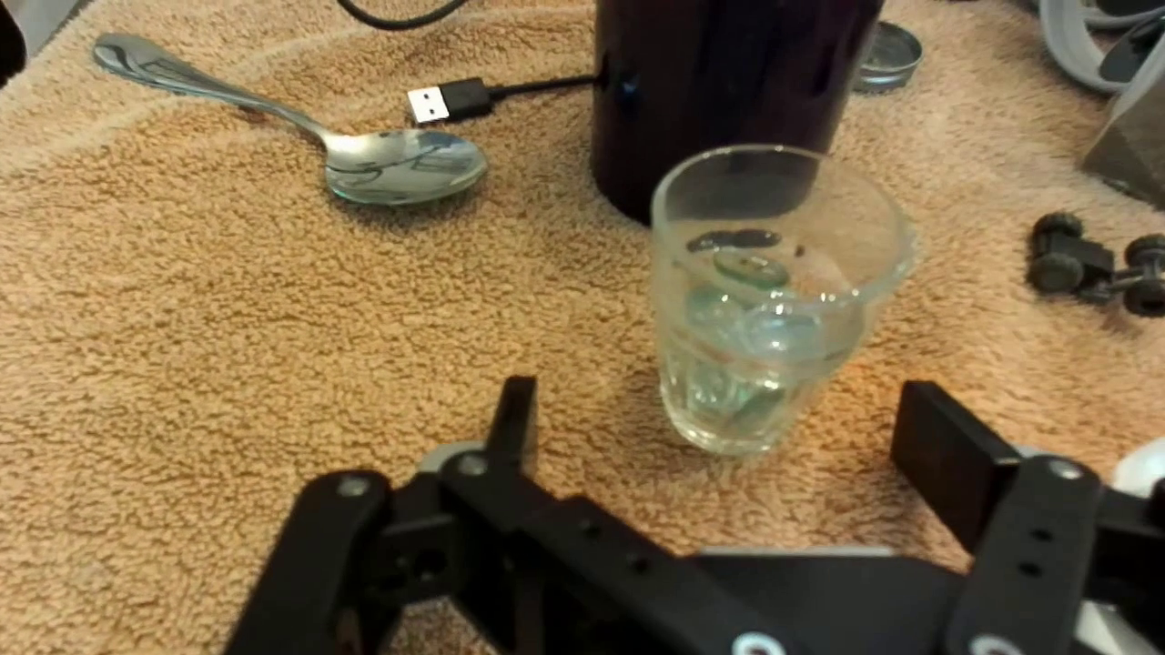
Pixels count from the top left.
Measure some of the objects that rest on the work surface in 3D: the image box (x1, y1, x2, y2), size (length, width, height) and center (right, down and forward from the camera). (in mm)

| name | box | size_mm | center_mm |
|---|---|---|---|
| clear drinking glass | [652, 145, 914, 455] | [50, 47, 58] | [39, -3, 157] |

